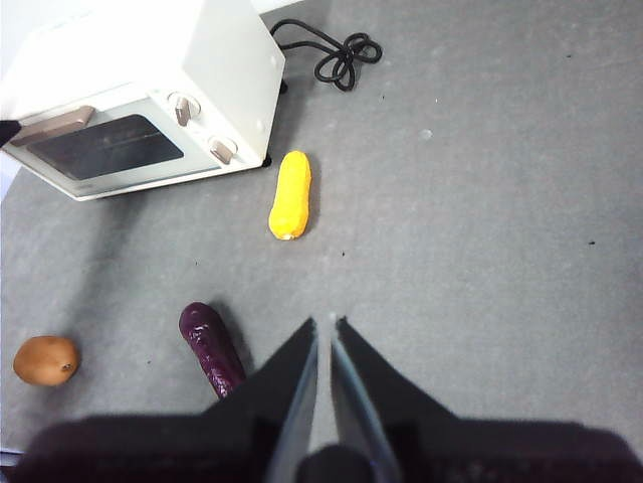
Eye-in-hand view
what depth is the bumpy yellow-orange corn cob at -> 55.1 centimetres
How wide is the bumpy yellow-orange corn cob, for grasping purposes? -> 4.4 centimetres
Distance, the smooth tan-orange potato at (45, 360) to the bumpy yellow-orange corn cob at (289, 194)? -> 36.6 centimetres
